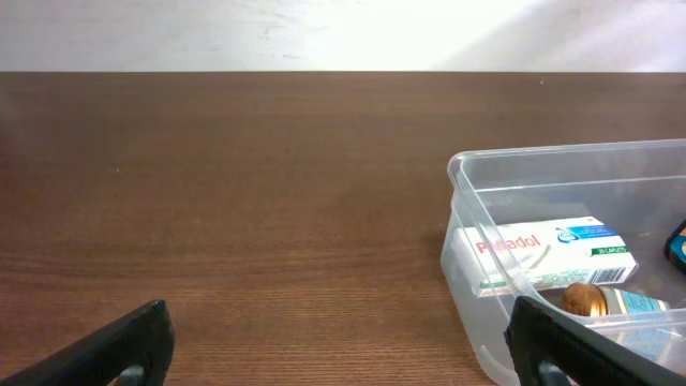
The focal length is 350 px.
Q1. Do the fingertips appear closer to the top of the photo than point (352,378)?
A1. Yes.

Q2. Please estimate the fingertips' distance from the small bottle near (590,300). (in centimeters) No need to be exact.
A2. 21 centimeters.

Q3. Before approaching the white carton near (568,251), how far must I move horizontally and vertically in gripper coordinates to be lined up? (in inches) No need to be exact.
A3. Right: 7 inches, down: 3 inches.

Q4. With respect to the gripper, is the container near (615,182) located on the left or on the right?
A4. Right.

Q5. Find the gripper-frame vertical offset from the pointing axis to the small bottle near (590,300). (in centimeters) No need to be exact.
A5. Down: 9 centimeters.

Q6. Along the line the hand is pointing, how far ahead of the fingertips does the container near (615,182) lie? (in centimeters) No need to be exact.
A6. 18 centimeters.

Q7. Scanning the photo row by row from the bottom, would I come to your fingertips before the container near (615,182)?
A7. Yes.

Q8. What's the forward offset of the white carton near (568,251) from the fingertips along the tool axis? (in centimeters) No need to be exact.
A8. 14 centimeters.

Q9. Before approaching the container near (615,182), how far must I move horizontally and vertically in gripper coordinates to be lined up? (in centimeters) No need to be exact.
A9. Right: 22 centimeters, down: 4 centimeters.

